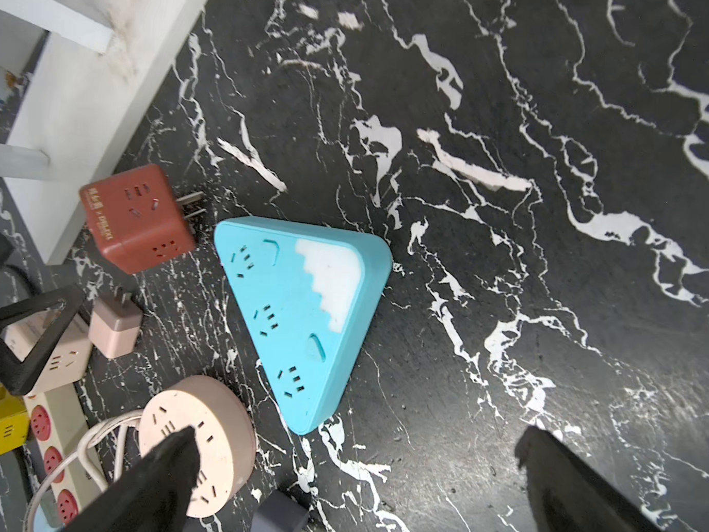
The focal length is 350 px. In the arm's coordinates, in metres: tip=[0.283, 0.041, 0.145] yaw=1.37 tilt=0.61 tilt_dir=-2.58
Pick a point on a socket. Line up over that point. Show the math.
Socket: at (307, 275)
Going straight down, the gripper lands at: (456, 329)
Gap right in the picture ≈ -0.081 m
Gap up in the picture ≈ 0.031 m
Picture right, in the arm's axes = (cos(yaw), sin(yaw)) = (cos(1.37), sin(1.37)) = (0.199, 0.980)
Picture up, in the arm's axes = (-sin(yaw), cos(yaw)) = (-0.980, 0.199)
Move = gap right × picture right + gap up × picture up = -0.081 × (0.199, 0.980) + 0.031 × (-0.980, 0.199) = (-0.046, -0.073) m
Goal = tip + move = (0.283, 0.041) + (-0.046, -0.073) = (0.237, -0.032) m
Length of the move = √((-0.046)² + (-0.073)²) = 0.086 m
Lined up already (within 0.02 m)? 0.086 ≥ 0.02, so no
